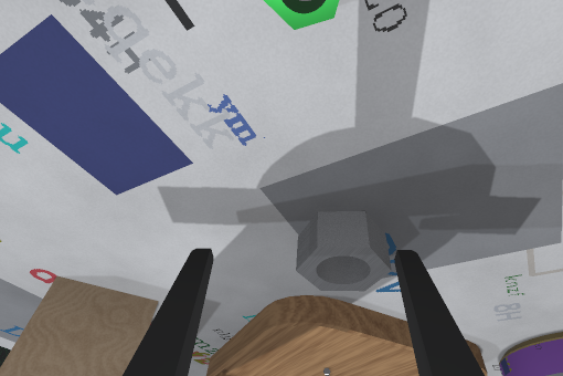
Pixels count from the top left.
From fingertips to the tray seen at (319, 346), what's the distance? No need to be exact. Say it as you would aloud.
five inches
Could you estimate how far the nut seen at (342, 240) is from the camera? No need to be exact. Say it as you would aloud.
five inches
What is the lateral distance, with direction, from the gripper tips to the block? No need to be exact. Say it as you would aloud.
left by four inches
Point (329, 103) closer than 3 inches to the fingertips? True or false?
true
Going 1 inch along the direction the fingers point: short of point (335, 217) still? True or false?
false
